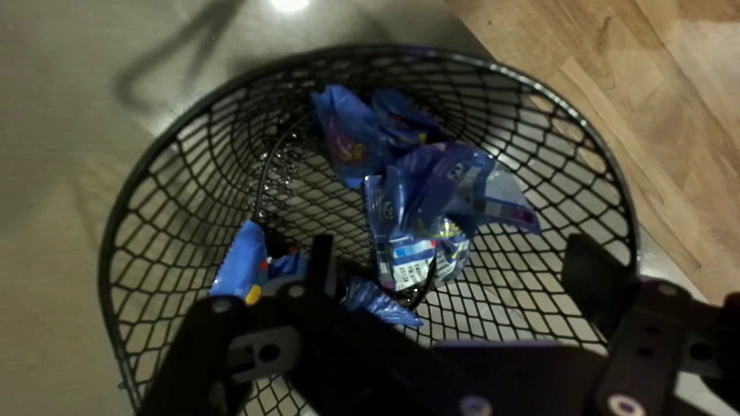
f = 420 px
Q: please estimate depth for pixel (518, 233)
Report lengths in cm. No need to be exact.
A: 26
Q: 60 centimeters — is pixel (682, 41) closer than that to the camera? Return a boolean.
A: False
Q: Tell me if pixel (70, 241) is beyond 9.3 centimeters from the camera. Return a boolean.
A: True
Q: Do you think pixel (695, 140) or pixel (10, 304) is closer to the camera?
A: pixel (10, 304)
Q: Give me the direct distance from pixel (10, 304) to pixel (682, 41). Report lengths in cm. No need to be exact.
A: 148
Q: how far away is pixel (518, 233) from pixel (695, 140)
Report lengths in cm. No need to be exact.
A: 132
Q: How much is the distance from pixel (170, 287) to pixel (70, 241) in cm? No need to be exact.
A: 5
